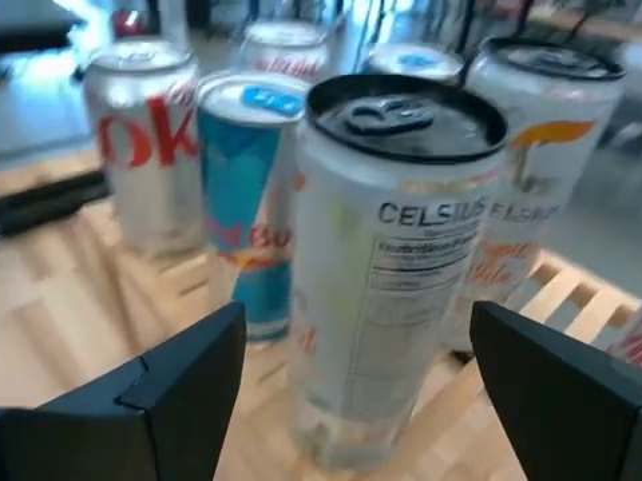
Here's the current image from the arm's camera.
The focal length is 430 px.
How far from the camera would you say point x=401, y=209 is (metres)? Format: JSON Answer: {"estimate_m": 0.109}
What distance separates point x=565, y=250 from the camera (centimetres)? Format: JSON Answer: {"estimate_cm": 198.2}
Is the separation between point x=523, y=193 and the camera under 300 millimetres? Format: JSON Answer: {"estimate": true}
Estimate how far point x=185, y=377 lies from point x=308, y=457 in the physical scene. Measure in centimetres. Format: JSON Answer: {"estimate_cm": 15.0}
